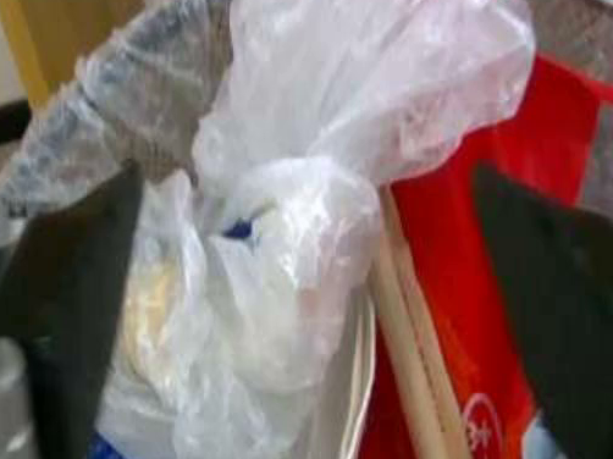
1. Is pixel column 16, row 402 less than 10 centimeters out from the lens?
Yes.
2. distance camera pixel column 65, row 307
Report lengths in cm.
8.4
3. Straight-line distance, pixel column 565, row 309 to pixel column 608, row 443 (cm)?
1.7
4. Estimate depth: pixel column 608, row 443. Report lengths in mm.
91
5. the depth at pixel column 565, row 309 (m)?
0.099
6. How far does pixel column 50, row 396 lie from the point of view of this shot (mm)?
80
